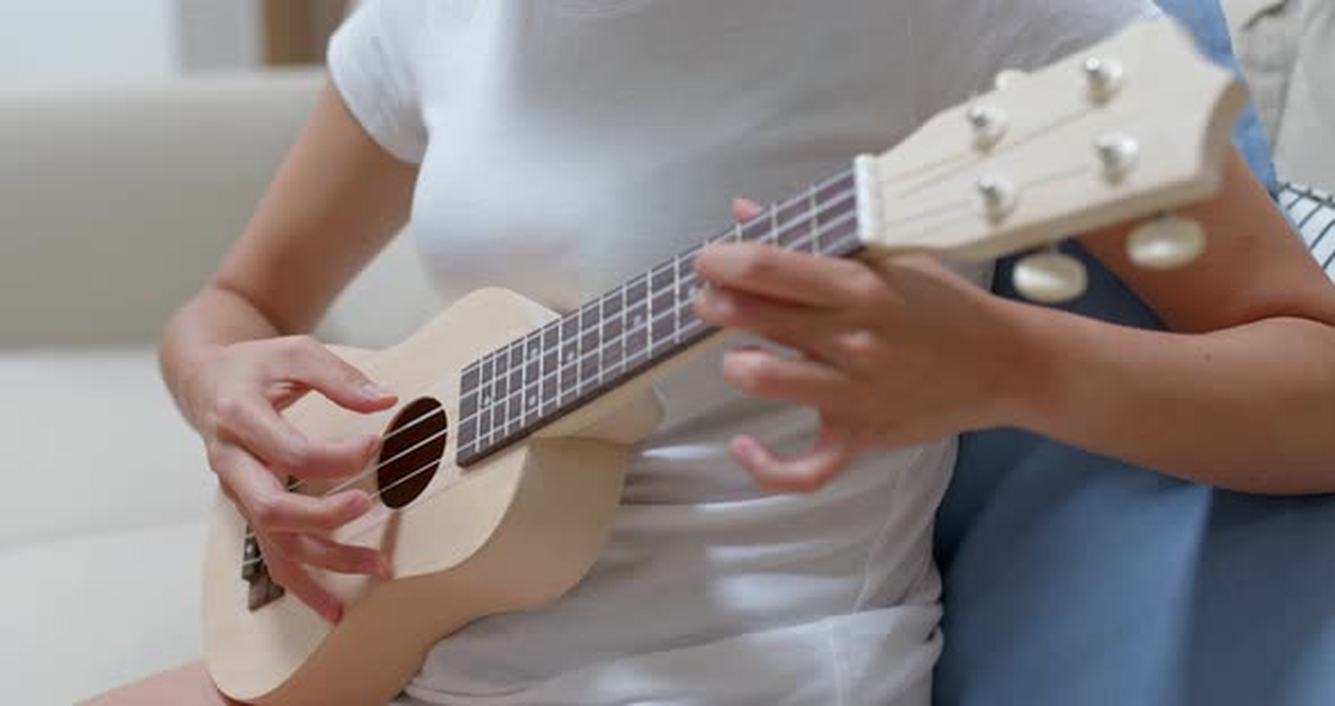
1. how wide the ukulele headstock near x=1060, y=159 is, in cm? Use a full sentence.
A grasp on the ukulele headstock near x=1060, y=159 requires a jaw opening of about 7.1 cm.
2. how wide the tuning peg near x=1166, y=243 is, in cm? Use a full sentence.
A grasp on the tuning peg near x=1166, y=243 requires a jaw opening of about 1.7 cm.
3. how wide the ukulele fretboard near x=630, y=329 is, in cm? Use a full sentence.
A grasp on the ukulele fretboard near x=630, y=329 requires a jaw opening of about 3.3 cm.
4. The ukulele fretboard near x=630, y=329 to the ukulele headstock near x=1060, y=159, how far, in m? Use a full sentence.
distance from the ukulele fretboard near x=630, y=329 to the ukulele headstock near x=1060, y=159 is roughly 0.206 m
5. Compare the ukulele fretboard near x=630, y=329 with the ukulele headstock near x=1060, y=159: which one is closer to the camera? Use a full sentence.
The ukulele fretboard near x=630, y=329 and the ukulele headstock near x=1060, y=159 differ in depth, and the closer of them is the ukulele headstock.
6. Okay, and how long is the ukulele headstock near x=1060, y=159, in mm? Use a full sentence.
The overall length of the ukulele headstock near x=1060, y=159 works out to 130 mm.
